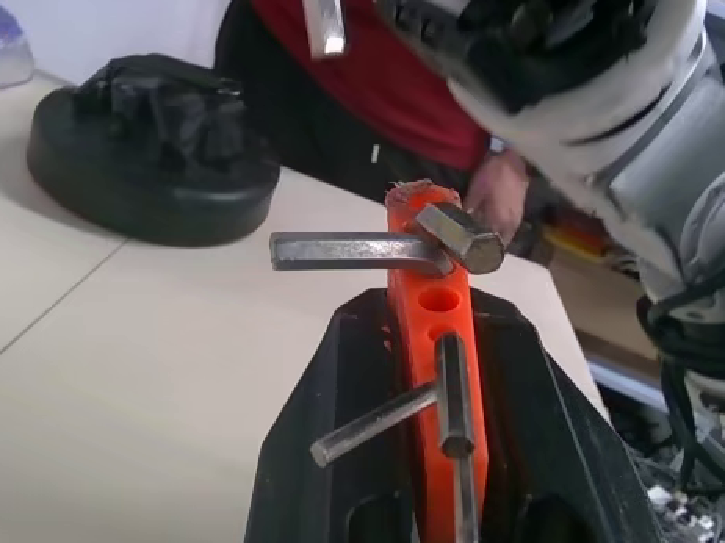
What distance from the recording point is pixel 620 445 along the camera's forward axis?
0.212 ft

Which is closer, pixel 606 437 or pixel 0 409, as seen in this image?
pixel 606 437

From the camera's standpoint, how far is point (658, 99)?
16.2 cm

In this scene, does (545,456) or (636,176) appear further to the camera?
(636,176)

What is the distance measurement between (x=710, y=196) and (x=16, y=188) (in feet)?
1.37

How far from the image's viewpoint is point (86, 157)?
409mm

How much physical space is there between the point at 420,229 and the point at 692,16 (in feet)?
0.32

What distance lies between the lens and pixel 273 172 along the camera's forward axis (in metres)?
0.50

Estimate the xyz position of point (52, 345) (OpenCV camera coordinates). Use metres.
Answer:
(-0.158, 0.038, 0.313)

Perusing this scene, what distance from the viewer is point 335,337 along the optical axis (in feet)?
0.24

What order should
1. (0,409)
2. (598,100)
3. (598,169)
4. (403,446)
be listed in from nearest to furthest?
(403,446) < (598,100) < (598,169) < (0,409)

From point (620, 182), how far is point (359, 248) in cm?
13.4

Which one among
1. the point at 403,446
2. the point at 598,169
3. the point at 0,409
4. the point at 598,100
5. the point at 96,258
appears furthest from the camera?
the point at 96,258

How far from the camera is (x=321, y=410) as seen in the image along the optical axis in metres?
0.07

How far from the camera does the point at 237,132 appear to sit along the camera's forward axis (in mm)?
472

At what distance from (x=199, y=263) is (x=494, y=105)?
13.03 inches

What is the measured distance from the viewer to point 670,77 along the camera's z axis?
0.15 metres

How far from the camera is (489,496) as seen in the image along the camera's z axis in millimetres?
63

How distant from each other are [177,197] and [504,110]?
12.84 inches

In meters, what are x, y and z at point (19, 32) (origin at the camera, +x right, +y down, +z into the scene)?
(-0.302, -0.212, 0.534)

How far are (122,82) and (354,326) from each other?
436 millimetres

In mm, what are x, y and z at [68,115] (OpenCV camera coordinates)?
(-207, -110, 429)

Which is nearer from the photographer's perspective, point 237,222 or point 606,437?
point 606,437
